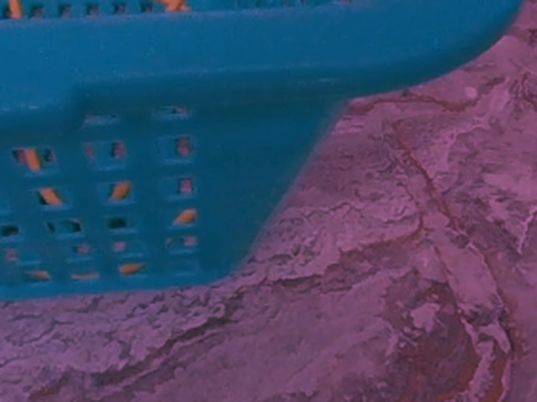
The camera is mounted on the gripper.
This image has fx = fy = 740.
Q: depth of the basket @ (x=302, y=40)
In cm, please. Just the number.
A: 9
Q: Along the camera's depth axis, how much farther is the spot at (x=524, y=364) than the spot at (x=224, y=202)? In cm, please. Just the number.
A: 4
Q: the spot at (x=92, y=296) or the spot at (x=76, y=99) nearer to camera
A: spot at (x=76, y=99)
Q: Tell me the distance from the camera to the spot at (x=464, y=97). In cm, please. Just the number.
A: 23
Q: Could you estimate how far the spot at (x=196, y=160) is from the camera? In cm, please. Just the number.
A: 12
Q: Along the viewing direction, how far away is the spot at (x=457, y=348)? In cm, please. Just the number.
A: 18
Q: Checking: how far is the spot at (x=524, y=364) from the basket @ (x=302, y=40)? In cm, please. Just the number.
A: 12
